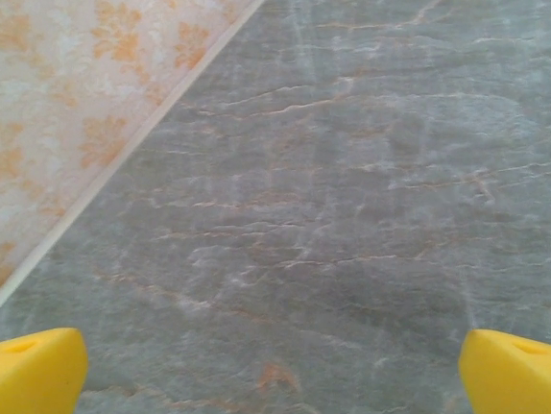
**Taking depth into account, what's the distance between the spot at pixel <463, 302> and the spot at pixel <510, 12>?**
8.7 inches

**Taking depth into account, what's the distance between the spot at pixel <476, 265> and the spot at pixel <530, 171>?**
2.5 inches

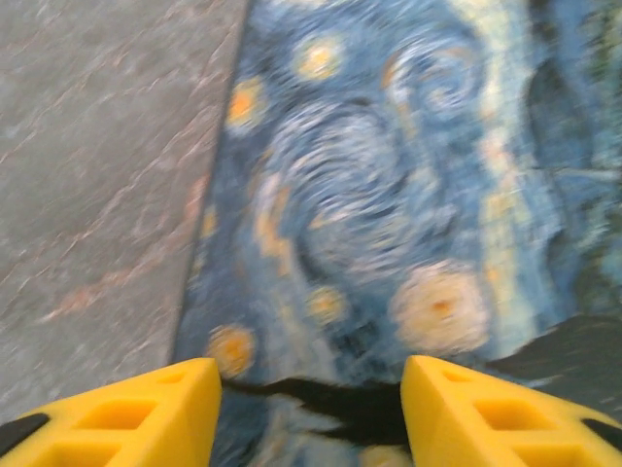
**Taking depth into account, what's the distance between the spot at pixel <126, 156> and the spot at pixel <82, 33>?**
3.2 inches

**Taking depth into account, what's the distance between the spot at pixel <91, 324> and the spot at pixel <179, 116>?**
4.4 inches

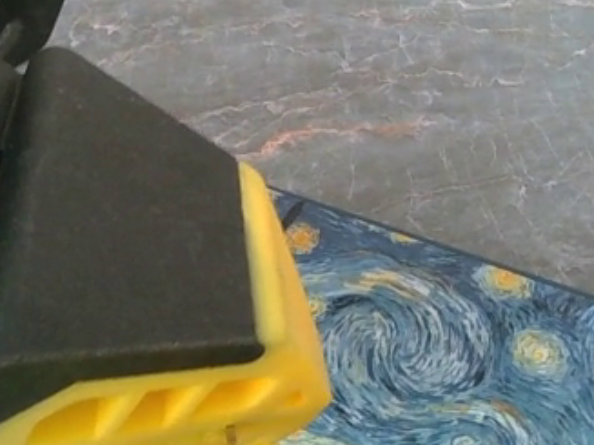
**Taking depth into account, what's the distance between the spot at pixel <534, 57> and the spot at pixel <44, 313>?**
14.3 inches

**Taking depth into account, what's the distance between the spot at pixel <482, 77> and the spot at pixel <31, 89>?**
12.6 inches

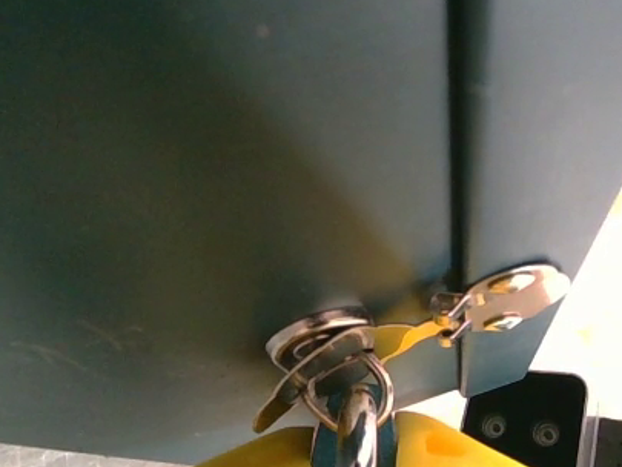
**Taking depth into account, what's the distance between the spot at pixel <558, 361> and the spot at pixel <406, 427>?**
23.0 inches

**Taking depth into account, what's the distance between the spot at pixel <570, 435> and the spot at pixel <495, 423>?**
1.0 inches

